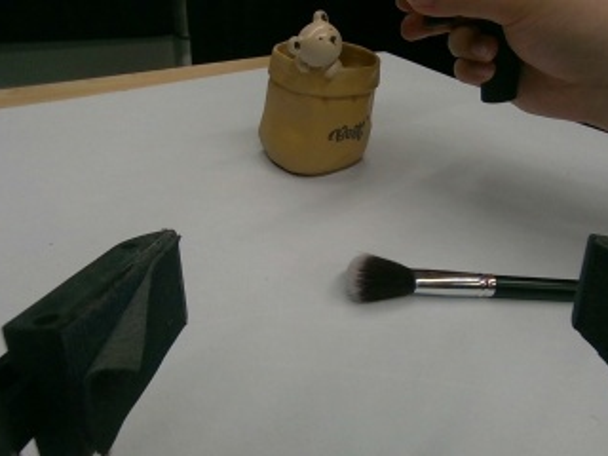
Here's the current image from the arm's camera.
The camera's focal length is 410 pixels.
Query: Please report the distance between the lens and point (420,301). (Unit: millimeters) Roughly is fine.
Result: Point (420,301) sits 214 mm from the camera.
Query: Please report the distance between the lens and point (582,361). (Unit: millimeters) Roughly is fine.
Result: Point (582,361) sits 190 mm from the camera.
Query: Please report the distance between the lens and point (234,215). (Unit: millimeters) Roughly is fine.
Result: Point (234,215) sits 260 mm from the camera.
